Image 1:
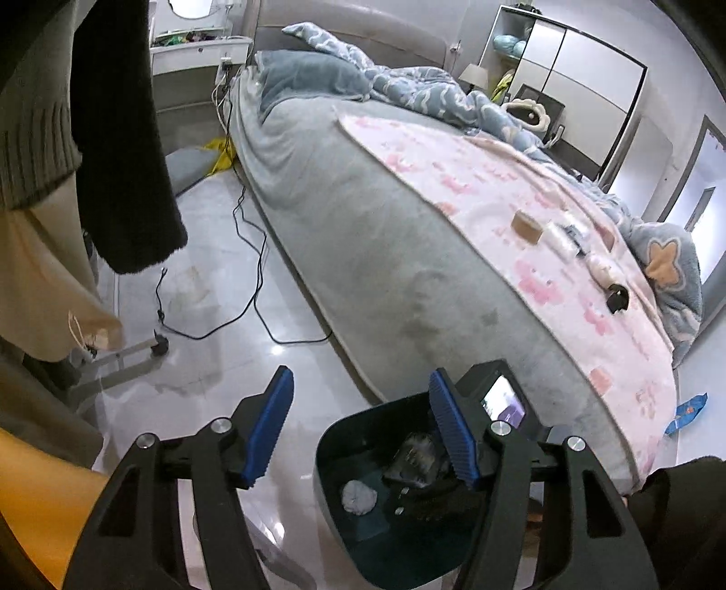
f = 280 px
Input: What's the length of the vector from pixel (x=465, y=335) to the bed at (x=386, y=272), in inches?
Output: 5.8 in
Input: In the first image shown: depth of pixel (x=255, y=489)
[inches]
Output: 16.4 in
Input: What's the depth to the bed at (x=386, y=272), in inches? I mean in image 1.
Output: 15.6 in
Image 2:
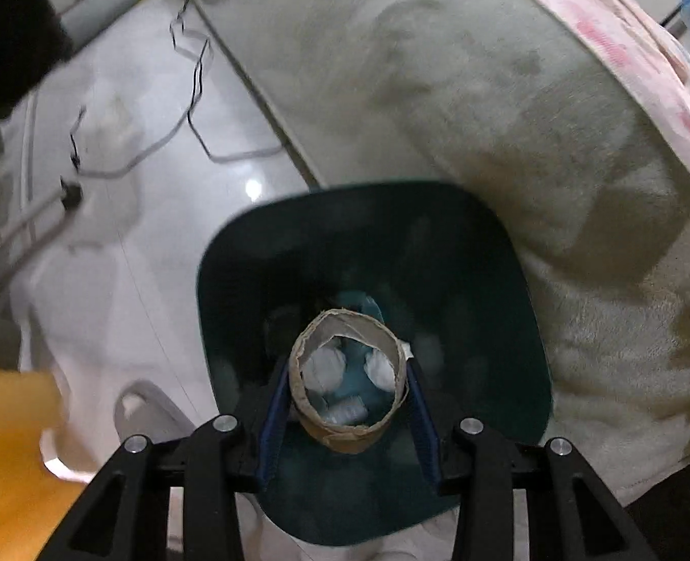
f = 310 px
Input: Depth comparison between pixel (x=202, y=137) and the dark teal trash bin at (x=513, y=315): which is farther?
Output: pixel (x=202, y=137)
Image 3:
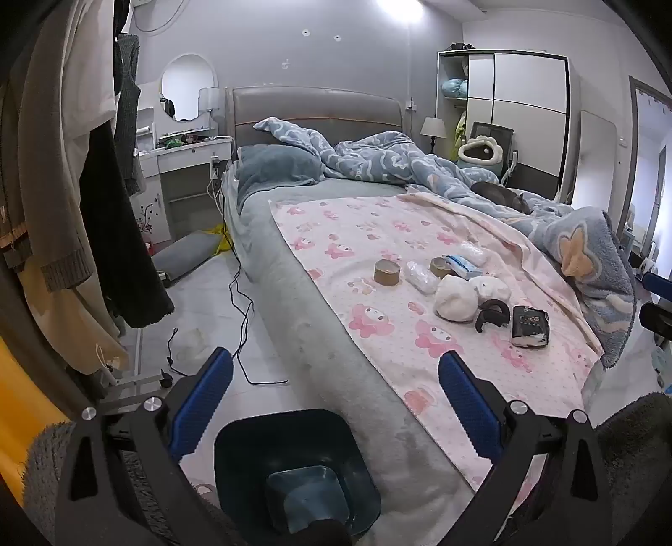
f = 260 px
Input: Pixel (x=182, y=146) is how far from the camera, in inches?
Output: 47.9 in
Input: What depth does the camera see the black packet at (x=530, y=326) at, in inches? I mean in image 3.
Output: 10.7 in
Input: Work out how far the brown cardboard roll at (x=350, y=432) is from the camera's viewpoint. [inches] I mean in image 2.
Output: 3.8 in
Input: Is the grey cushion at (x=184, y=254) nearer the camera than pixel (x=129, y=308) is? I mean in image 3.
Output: no
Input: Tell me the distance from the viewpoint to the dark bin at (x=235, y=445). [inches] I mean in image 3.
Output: 13.8 in
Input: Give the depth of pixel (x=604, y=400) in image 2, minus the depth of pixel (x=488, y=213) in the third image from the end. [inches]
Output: -7.4 in
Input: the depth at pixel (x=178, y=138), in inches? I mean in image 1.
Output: 45.6 in
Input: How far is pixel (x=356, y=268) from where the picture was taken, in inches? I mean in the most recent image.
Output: 17.8 in
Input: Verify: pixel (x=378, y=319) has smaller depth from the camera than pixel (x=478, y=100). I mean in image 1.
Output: yes
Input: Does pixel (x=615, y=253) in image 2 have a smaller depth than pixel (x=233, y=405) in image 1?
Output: yes
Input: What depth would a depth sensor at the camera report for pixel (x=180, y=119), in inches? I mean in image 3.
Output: 52.1 in
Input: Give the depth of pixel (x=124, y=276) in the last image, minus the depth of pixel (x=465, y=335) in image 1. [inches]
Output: 5.8 in
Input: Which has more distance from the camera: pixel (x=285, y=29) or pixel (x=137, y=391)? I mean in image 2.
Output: pixel (x=137, y=391)
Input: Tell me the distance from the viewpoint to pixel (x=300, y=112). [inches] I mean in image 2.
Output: 13.9 in
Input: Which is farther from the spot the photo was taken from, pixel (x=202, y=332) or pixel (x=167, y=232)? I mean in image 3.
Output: pixel (x=167, y=232)
